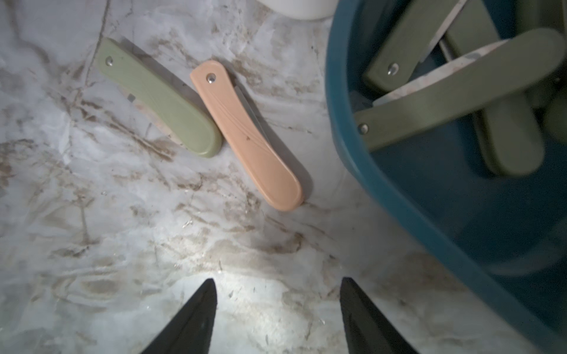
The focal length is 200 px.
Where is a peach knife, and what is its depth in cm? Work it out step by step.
Pixel: (276, 182)
Edges: (200, 64), (293, 208)
Span in pixels = √((293 - 200)² + (208 - 64)²) = 171 px
Real span ≈ 9.9 cm
Distance = focal length × real span / span in pixels = 200 × 9.9 / 171 = 11.6 cm
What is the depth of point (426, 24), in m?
0.099
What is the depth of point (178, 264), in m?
0.131
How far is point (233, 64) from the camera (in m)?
0.128
